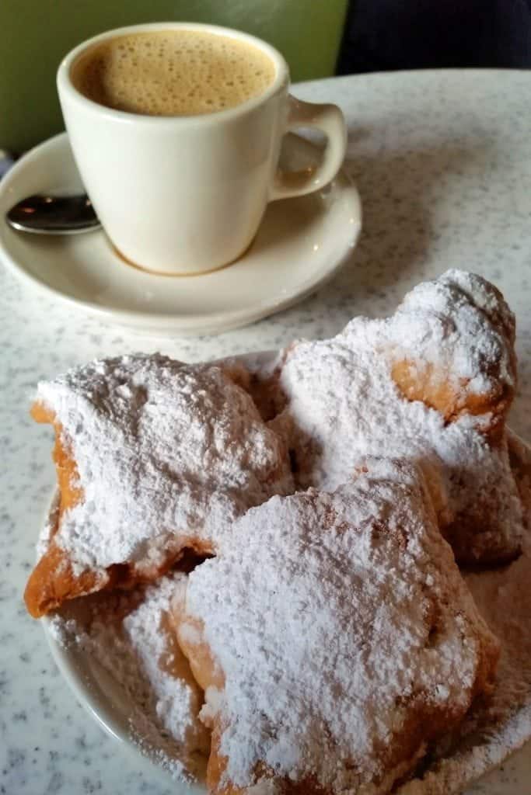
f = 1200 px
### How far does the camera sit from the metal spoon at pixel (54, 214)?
47.9 cm.

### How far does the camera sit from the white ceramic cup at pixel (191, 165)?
42.5 cm.

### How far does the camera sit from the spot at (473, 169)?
54.3 cm.

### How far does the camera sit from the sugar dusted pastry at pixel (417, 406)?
35.2 cm.

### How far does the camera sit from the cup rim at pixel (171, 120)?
41.5 cm.

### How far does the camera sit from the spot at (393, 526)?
31.3 cm.

